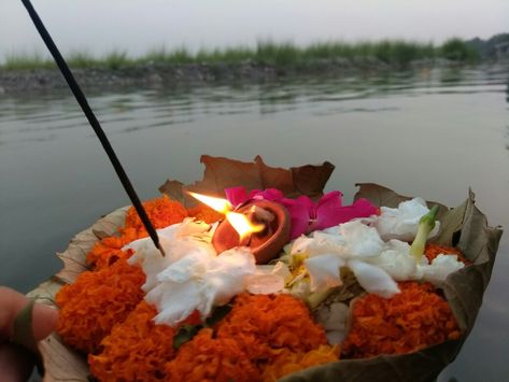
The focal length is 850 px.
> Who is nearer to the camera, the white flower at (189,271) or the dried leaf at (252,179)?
The nearer one is the white flower.
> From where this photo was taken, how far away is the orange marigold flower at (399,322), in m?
That's 0.322 metres.
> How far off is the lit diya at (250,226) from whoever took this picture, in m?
0.377 metres, roughly.
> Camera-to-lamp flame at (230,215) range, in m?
The depth is 0.377 metres.
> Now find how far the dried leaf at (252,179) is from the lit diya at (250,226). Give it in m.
Roughly 0.082 metres in a straight line.
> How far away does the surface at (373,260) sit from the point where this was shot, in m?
Somewhere near 0.342 metres.
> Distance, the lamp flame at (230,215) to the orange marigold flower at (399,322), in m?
About 0.093 metres.
